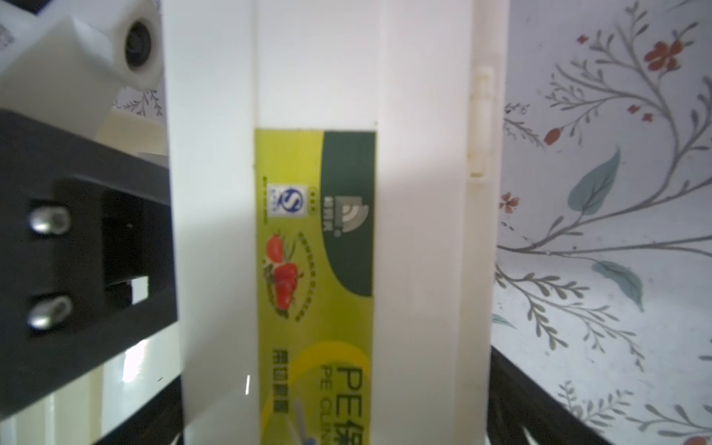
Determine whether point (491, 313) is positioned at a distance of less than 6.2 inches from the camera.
Yes.
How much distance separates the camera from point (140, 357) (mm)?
~173 millimetres.
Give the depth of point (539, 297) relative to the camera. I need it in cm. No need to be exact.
~14 centimetres.
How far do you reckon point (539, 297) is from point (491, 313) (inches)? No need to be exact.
~4 inches.
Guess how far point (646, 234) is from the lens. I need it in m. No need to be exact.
~0.12 metres.
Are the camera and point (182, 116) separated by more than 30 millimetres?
Yes.
